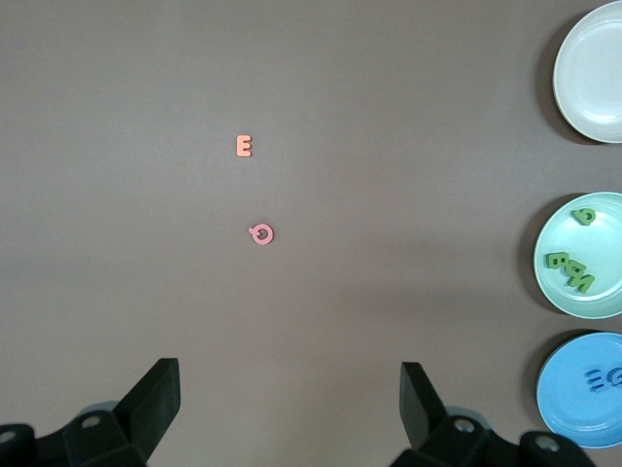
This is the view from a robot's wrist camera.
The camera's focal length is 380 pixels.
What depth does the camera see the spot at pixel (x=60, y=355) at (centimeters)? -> about 63.5 cm
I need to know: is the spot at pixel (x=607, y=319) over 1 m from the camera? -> no
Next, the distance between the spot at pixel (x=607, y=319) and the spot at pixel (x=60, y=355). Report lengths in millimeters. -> about 915 mm
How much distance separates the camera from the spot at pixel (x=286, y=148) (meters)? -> about 0.586 m
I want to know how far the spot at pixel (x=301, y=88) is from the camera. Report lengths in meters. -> about 0.574 m
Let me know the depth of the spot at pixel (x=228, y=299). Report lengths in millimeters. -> about 618 mm
